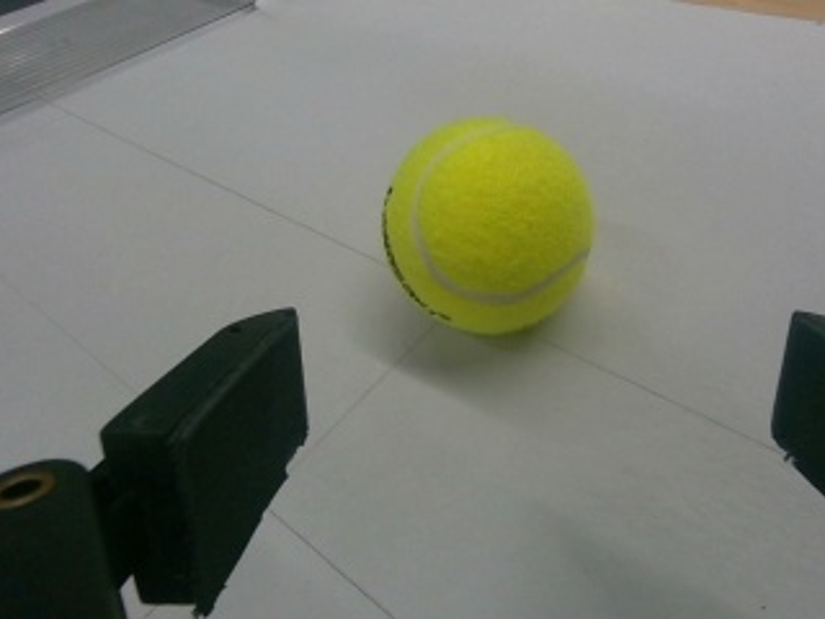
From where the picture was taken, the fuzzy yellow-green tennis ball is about 148 mm away.
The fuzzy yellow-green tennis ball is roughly 60 mm across.
